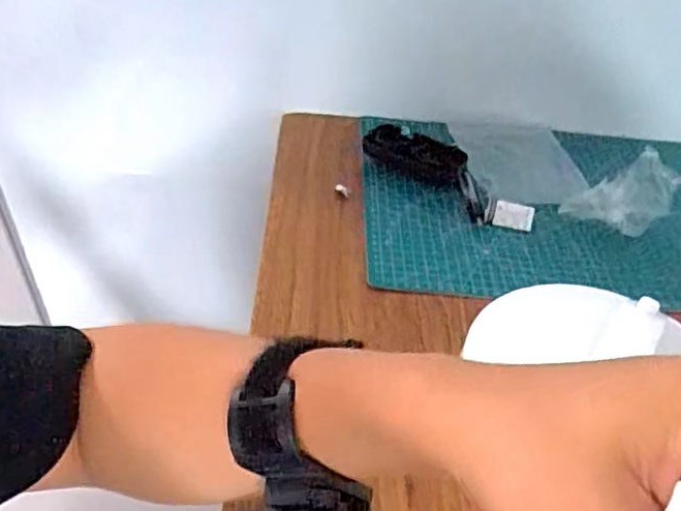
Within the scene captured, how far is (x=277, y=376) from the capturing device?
0.823ft

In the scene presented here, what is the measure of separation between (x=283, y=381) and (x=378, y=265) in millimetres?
332

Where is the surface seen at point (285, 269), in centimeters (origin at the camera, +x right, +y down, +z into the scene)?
(-5.0, 1.3, 57.3)

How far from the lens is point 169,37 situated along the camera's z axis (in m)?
0.628

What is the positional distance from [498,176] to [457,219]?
95mm

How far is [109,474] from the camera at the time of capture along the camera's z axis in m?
0.305

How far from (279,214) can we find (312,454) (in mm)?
389

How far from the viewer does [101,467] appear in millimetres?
304

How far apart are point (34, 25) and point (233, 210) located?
34.3 centimetres

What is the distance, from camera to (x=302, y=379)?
24.5cm

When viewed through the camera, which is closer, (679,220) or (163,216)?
(679,220)

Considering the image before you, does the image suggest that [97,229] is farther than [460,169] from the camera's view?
Yes

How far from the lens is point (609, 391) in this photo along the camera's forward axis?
18.0 centimetres

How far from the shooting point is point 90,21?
2.220ft

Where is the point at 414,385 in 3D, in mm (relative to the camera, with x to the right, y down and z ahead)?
(25, 43, 213)

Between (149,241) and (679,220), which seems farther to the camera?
(149,241)

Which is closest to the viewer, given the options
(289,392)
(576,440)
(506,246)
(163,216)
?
(576,440)

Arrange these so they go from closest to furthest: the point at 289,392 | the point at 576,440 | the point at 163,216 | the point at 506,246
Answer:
the point at 576,440 < the point at 289,392 < the point at 506,246 < the point at 163,216

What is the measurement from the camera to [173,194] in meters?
0.902

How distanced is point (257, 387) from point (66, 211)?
79.0 centimetres

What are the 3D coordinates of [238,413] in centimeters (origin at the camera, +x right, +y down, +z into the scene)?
(-4.1, 6.4, 25.6)

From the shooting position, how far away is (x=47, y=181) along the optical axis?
0.906m

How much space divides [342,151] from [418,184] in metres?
0.090
